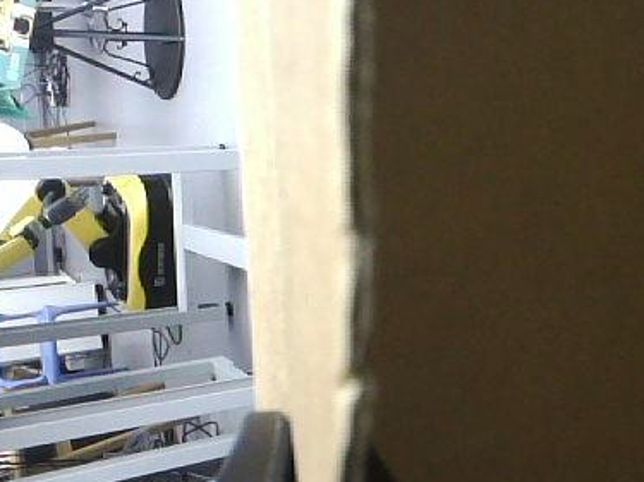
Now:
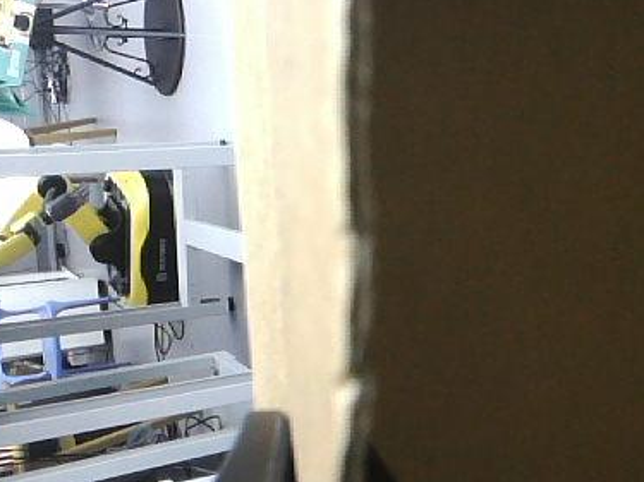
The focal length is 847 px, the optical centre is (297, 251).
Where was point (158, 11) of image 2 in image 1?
[158, 14]
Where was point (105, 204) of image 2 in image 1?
[104, 209]
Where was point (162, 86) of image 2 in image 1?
[161, 90]
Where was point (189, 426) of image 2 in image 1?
[187, 431]
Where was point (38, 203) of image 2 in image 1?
[37, 206]
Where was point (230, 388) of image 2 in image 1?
[228, 393]
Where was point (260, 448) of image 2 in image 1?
on the gripper
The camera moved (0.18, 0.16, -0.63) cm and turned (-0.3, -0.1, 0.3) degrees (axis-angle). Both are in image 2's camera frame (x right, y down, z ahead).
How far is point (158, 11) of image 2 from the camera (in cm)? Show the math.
Same point in image 1: (158, 14)
Lens distortion: small
Without the rotation = (158, 14) rotated by (0.3, 0.1, -0.3) degrees = (158, 10)
Disparity in y = 10 − 11 = -1 px, too small to triangulate
Depth ≈ 347.0 cm
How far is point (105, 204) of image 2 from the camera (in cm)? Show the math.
Same point in image 1: (104, 209)
Lens distortion: small
Without the rotation = (104, 209) rotated by (0.3, 0.1, -0.3) degrees = (105, 206)
Disparity in y = 206 − 204 = 2 px, too small to triangulate
Depth ≈ 348.9 cm
